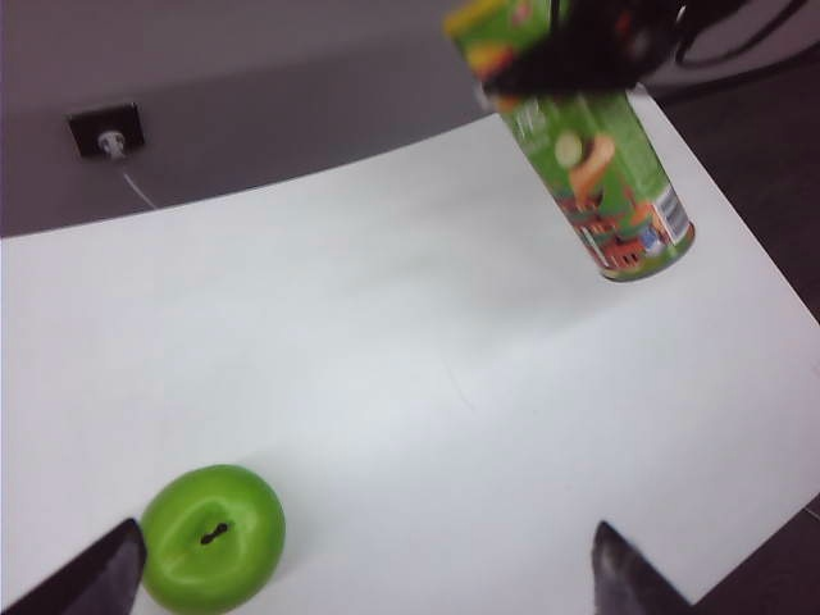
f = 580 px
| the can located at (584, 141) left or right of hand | right |
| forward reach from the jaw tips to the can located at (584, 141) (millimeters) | 282 |
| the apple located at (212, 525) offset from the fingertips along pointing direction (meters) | 0.154 |
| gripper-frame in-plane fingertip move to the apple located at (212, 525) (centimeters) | 10.5 to the left / 17.6 down |
